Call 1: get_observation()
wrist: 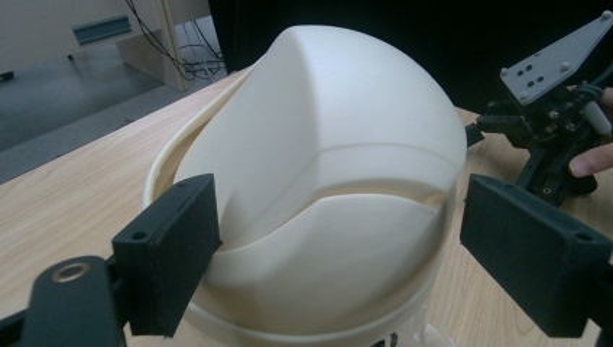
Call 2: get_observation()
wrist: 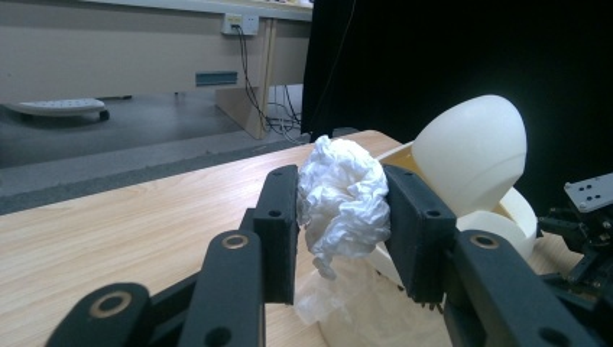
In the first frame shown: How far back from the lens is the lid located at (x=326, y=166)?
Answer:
The depth is 0.088 metres.
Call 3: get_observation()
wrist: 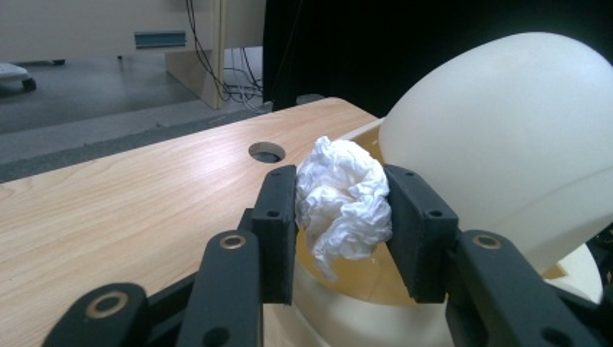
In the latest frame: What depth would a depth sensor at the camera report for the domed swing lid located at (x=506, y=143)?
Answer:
The domed swing lid located at (x=506, y=143) sits about 0.085 metres away.
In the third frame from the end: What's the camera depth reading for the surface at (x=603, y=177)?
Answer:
Close to 0.364 metres.
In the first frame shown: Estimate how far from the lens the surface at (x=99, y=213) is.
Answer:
0.297 metres, roughly.
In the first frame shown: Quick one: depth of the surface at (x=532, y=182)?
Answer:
Its depth is about 0.274 metres.
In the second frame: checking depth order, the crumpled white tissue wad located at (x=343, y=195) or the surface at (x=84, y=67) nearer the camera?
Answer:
The crumpled white tissue wad located at (x=343, y=195), it seems.
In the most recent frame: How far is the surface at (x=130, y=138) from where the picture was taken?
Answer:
It's roughly 1.358 metres from the lens.
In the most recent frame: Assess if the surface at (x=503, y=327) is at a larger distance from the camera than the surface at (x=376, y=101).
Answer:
No
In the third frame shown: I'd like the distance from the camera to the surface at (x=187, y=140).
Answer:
That's 0.407 metres.
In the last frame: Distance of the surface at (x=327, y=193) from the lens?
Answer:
Depth: 0.094 metres.
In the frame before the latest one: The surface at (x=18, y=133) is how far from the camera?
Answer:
Its depth is about 1.501 metres.
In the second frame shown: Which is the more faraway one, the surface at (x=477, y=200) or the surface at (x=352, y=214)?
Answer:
My answer is the surface at (x=477, y=200).
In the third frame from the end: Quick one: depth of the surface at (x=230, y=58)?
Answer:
About 1.467 metres.
